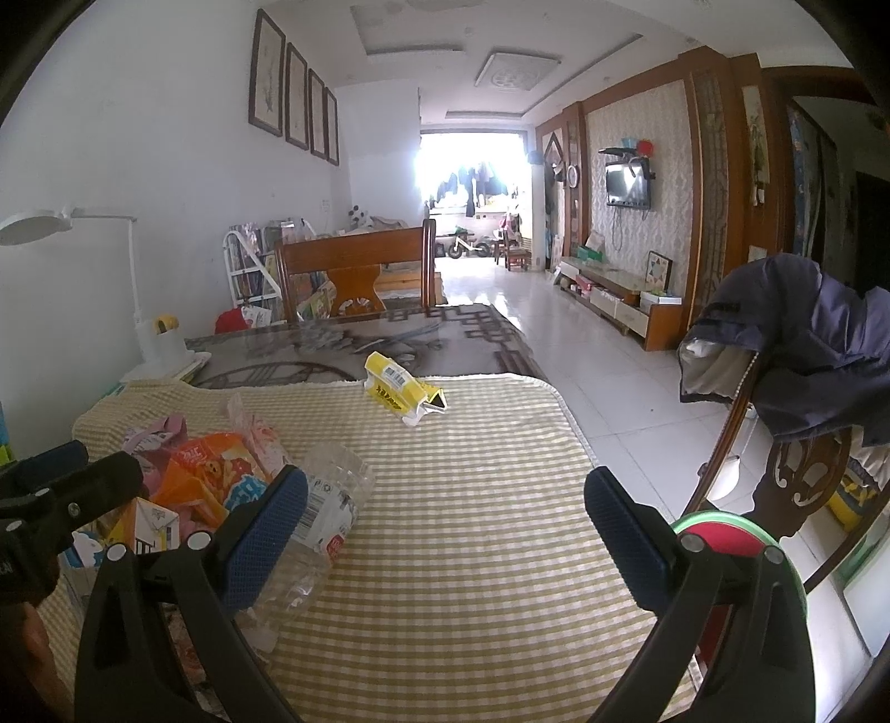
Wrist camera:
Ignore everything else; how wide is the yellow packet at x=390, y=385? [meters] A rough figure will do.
Approximately 0.05 m.
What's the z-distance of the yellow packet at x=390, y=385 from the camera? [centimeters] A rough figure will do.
Approximately 41 cm.
